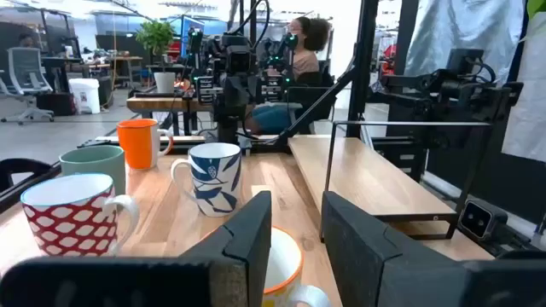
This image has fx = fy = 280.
Input: Gripper needs clearance from the blue-rimmed mug at (213, 160). Right or left?
A) right B) left
Output: A
Input: camera frame: the location of the red-patterned mug at (71, 203) relative to the white mug at (285, 292), as left/right, up/down, forward/back distances?
A) right by 8 inches, up by 2 inches, forward by 4 inches B) left by 8 inches, down by 2 inches, forward by 4 inches C) right by 8 inches, down by 2 inches, forward by 4 inches D) left by 8 inches, up by 2 inches, forward by 4 inches
Output: D
Input: If the red-patterned mug at (71, 203) were pushed to the blue-rimmed mug at (213, 160), would it move closer to the viewer or farther from the viewer?
A) closer B) farther
Output: B
